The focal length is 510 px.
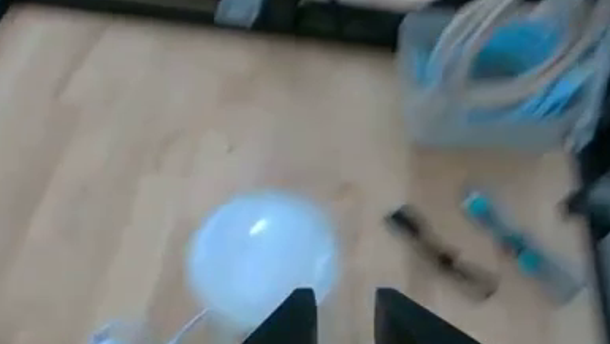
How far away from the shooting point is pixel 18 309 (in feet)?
1.477

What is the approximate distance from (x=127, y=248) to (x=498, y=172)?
408 millimetres

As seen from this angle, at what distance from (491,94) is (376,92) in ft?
0.487

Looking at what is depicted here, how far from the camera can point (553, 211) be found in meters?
0.557

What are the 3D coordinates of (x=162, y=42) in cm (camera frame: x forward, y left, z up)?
(66.6, 18.2, 16.5)

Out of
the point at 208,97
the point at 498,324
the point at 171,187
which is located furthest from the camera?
the point at 208,97

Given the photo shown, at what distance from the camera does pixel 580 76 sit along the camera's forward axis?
576 millimetres

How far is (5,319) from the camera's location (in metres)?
0.444

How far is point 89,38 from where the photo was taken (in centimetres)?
66.0

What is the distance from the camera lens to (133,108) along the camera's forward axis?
0.599 m

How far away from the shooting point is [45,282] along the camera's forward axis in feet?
1.533

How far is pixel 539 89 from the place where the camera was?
540 mm

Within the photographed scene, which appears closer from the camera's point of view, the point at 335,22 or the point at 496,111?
the point at 496,111

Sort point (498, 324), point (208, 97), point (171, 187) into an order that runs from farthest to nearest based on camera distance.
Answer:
point (208, 97) → point (171, 187) → point (498, 324)

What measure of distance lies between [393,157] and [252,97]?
18.1cm

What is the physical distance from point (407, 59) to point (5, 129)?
454mm

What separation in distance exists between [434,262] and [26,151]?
0.449m

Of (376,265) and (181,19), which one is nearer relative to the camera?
(376,265)

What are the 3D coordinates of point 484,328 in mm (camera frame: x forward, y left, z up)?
(473, -168, -147)

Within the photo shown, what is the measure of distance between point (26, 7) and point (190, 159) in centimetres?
34.2

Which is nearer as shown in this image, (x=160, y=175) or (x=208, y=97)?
(x=160, y=175)

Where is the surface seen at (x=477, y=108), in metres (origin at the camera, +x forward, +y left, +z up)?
(0.549, -0.181, 0.066)

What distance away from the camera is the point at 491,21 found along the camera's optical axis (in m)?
0.483
